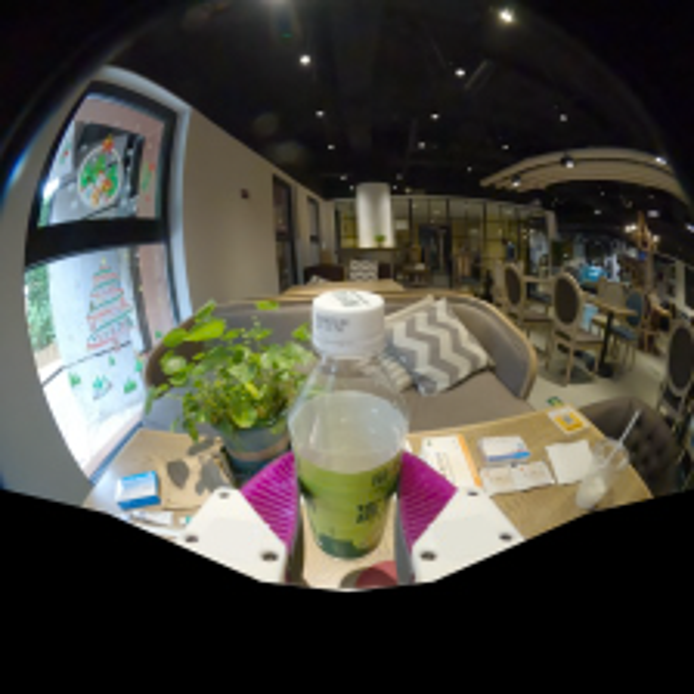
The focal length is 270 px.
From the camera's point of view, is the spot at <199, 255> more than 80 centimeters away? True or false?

True.

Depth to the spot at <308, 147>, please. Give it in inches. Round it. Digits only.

123

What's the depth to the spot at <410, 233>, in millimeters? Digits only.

5340

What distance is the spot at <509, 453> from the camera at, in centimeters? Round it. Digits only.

41

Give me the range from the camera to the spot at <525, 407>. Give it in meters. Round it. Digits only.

0.89

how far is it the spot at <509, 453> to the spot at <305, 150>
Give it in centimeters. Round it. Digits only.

428

